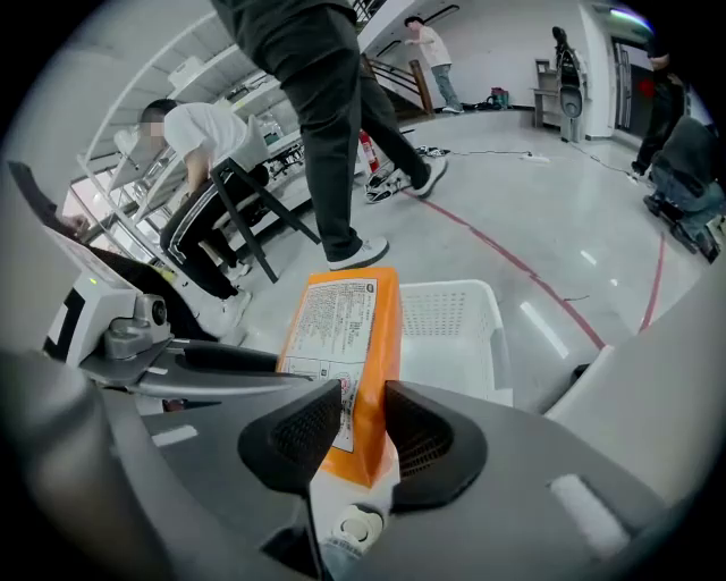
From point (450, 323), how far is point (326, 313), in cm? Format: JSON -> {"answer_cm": 30.7}
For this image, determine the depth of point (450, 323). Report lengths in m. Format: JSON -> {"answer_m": 0.346}
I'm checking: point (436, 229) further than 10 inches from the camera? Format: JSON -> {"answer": true}
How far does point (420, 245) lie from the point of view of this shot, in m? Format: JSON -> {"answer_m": 0.639}
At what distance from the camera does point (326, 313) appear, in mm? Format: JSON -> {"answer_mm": 136}
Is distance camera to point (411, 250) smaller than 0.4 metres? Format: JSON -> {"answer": false}
